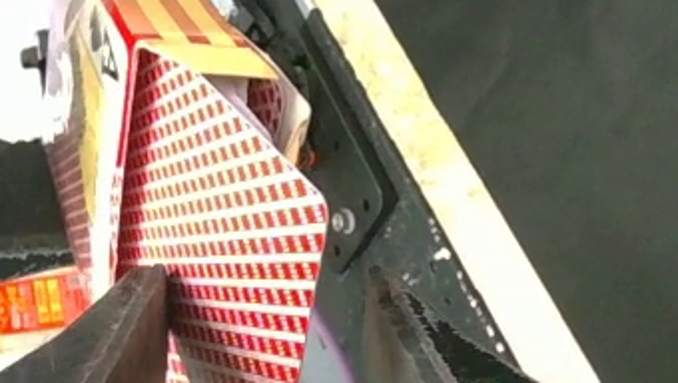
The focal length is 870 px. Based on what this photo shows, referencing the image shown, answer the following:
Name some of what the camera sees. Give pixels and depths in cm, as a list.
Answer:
- red-backed card (222, 264): 12.5 cm

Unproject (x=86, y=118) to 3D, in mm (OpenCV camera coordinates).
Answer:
(-51, -15, 170)

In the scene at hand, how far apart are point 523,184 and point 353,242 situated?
12.3cm

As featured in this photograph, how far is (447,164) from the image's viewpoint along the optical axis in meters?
0.405

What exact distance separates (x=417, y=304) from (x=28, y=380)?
0.177ft

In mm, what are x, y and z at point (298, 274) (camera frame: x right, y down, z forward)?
(-5, 10, 110)

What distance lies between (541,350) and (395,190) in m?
0.115

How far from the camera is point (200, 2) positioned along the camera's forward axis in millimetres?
162

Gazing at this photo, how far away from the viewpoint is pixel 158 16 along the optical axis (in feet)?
0.490

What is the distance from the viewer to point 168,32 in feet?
0.470

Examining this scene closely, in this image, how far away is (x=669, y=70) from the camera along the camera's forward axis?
0.980ft

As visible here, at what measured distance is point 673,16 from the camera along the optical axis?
0.971 ft

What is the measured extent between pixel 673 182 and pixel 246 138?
0.221 metres

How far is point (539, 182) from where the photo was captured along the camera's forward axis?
357mm

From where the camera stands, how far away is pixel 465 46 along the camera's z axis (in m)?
0.387
